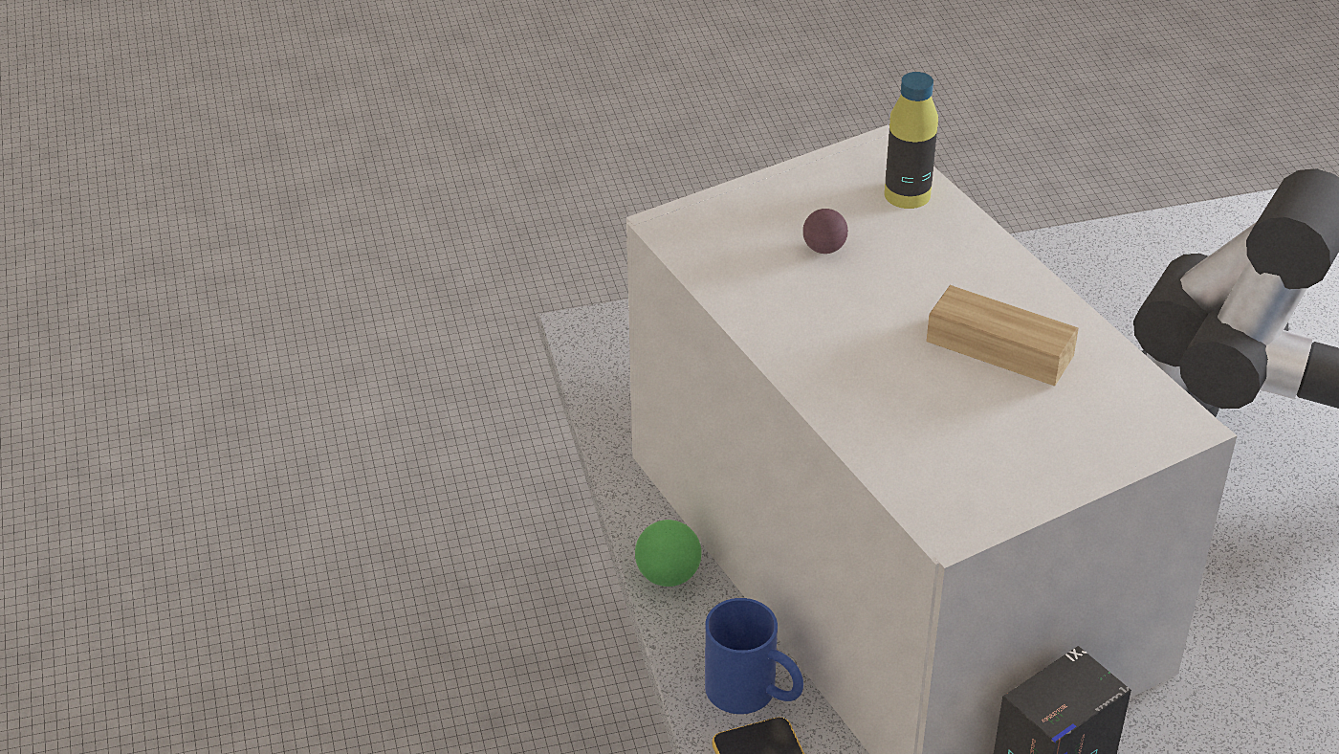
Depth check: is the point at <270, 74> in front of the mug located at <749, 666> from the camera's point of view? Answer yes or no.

no

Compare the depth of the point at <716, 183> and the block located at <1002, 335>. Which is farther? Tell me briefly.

The point at <716, 183> is more distant.

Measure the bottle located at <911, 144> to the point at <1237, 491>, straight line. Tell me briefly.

Roughly 1.8 feet in a straight line.

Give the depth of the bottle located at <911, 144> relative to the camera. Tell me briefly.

6.4 feet or so.

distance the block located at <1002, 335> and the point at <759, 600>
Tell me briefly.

approx 1.3 feet

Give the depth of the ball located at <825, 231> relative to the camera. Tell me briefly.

About 6.3 feet from the camera.

